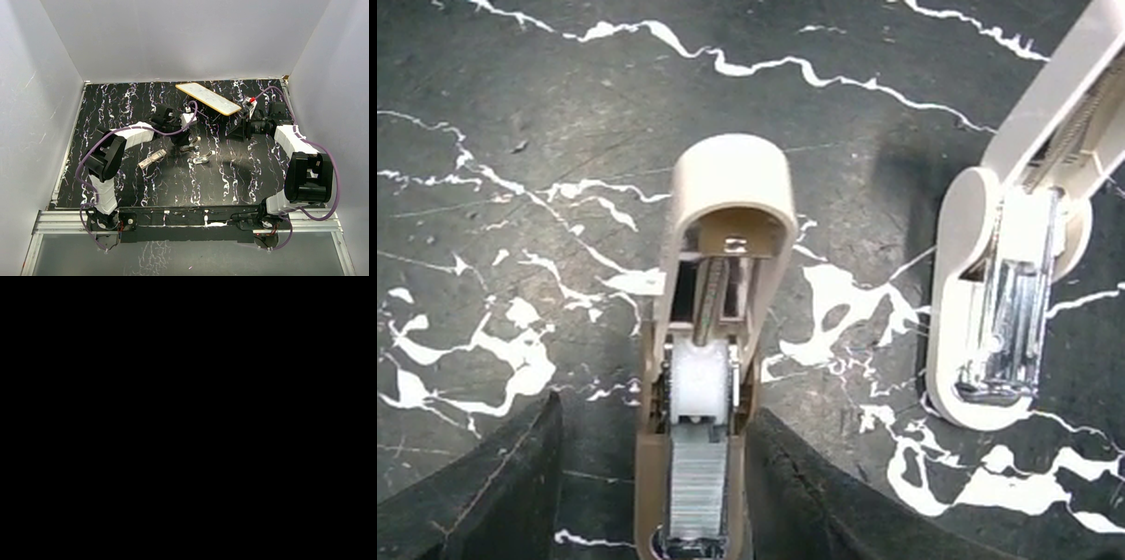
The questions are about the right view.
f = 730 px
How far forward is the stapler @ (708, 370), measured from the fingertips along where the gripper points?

~0.8in

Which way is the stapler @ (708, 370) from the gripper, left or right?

Right

